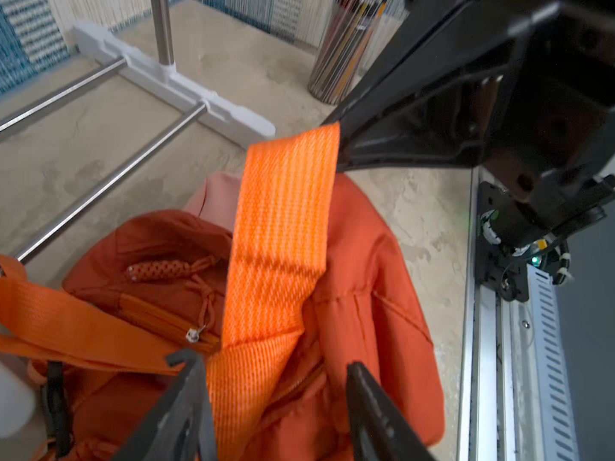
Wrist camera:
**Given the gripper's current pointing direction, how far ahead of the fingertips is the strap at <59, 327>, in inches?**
4.2

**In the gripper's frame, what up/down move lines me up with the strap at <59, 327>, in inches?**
down 3.7

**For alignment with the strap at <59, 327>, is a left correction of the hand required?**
yes

